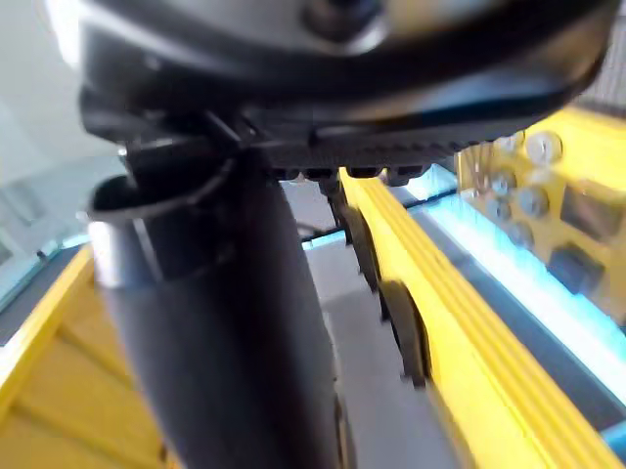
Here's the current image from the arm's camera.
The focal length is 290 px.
Operator: What is the depth value of the spot at x=176, y=167? Reply in plain English.
Robot: Looking through the camera, the spot at x=176, y=167 is about 0.05 m away.
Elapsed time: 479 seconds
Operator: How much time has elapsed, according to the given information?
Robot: 479 seconds
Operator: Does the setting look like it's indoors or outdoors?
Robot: Indoors
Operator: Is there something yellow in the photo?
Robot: Yes, there is.
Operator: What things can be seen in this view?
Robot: A dark cylindrical object, a black curved part across the top, long yellow structures, a bright bluish-white strip, and a yellow panel with round silvery pieces.
Operator: Say the depth of the dark shapes at x=405, y=326. Reply in plain English.
Robot: The range from the camera to the dark shapes at x=405, y=326 is 0.46 m.
